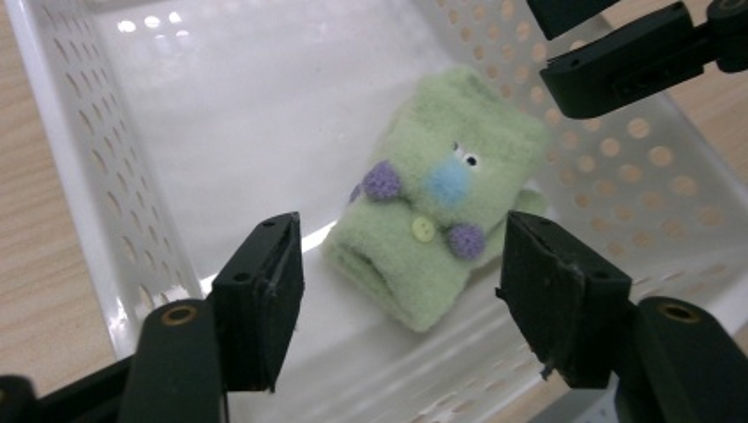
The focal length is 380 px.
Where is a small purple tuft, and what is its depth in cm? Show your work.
Position in the image: (466, 238)
Opposite edges: (448, 242), (484, 242)
Apparent size = 484 - 448 = 36 px
Physical size ≈ 1.5 cm
Depth = focal length * physical size / apparent size = 380 * 1.5 / 36 = 15.8 cm
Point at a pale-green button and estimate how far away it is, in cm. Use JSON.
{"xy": [424, 231], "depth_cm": 16.4}
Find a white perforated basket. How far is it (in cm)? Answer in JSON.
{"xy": [219, 103], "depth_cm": 20.9}
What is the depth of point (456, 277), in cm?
16.6
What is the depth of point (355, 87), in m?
0.23
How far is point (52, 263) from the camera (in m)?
0.16
